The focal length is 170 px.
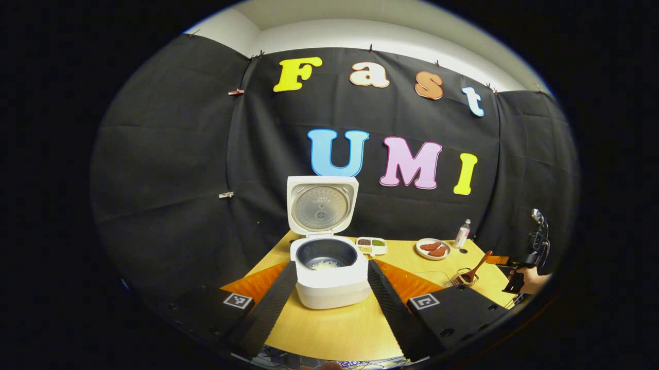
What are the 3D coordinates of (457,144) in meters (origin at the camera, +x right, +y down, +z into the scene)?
(0.765, -0.303, 0.735)

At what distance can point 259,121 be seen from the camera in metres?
0.837

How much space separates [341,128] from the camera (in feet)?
2.728

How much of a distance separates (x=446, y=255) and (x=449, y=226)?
30.2 cm

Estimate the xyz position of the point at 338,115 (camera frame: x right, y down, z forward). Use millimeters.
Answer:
(44, -450, 816)

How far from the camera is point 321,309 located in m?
0.369

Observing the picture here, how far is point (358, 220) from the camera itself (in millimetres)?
930

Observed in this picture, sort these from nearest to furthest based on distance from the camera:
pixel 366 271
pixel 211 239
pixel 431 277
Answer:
pixel 366 271 → pixel 431 277 → pixel 211 239

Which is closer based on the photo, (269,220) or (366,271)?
(366,271)

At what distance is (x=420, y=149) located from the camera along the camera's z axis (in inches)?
31.46

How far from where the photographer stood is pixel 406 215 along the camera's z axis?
87.7cm

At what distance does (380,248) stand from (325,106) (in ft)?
2.995

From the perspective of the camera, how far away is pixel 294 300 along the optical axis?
412 millimetres

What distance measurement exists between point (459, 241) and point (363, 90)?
1126mm

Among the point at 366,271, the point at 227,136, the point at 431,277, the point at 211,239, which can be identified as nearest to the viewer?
the point at 366,271

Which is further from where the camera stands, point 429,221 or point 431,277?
point 429,221

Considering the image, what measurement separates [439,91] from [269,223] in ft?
4.785

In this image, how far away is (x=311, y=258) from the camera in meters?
0.584

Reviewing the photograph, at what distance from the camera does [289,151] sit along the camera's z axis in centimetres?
89.3

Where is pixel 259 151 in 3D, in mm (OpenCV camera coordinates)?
(-422, -247, 887)

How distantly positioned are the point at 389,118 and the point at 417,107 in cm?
20.1

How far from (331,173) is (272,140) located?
1.338ft

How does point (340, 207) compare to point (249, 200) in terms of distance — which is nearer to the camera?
point (340, 207)
